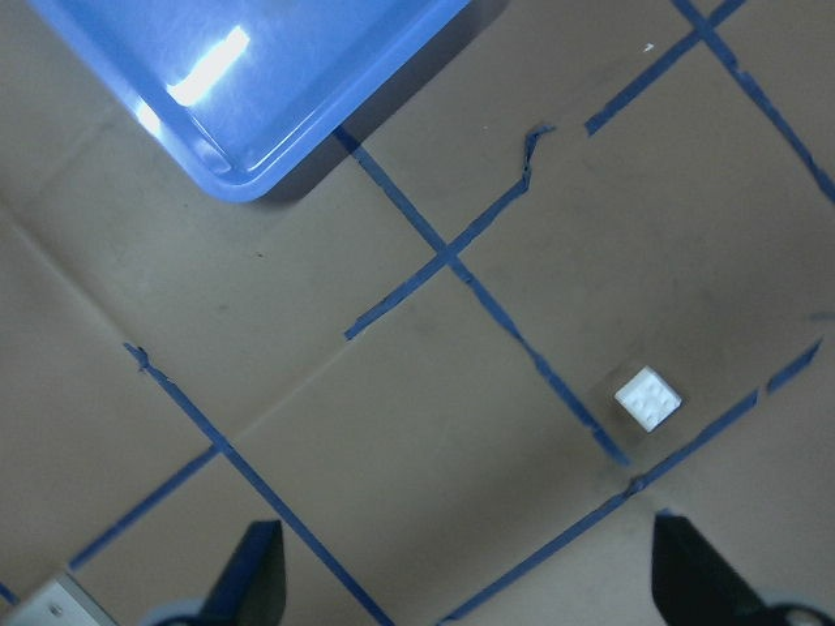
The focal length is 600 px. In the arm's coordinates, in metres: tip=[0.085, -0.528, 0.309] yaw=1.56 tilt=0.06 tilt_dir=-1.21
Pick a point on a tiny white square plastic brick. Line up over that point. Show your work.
Tiny white square plastic brick: pixel (650, 401)
Spot straight below the gripper: (458, 342)
Offset right in the image: about 0.144 m
Offset up in the image: about -0.044 m
Image right, in the arm's axes = (cos(yaw), sin(yaw)) = (cos(1.56), sin(1.56)) = (0.011, 1.000)
Image up, in the arm's axes = (-sin(yaw), cos(yaw)) = (-1.000, 0.011)
Move = offset right * image right + offset up * image up = 0.144 * (0.011, 1.000) + (-0.044) * (-1.000, 0.011) = (0.046, 0.144) m
Target = tip + move = (0.085, -0.528) + (0.046, 0.144) = (0.131, -0.384) m
Length of the move = sqrt(0.046^2 + 0.144^2) = 0.151 m
Lined up before the move (within 0.02 m)? 0.151 >= 0.02, so no
